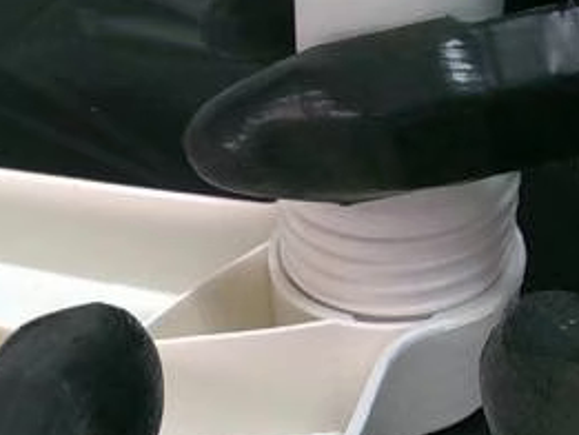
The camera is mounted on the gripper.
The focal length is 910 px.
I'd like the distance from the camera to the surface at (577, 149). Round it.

14 centimeters

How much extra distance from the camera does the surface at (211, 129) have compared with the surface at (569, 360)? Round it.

8 centimeters

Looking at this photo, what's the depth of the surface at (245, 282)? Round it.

20 centimeters

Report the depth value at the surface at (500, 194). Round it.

17 centimeters

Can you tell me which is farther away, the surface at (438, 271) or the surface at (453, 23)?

The surface at (438, 271)

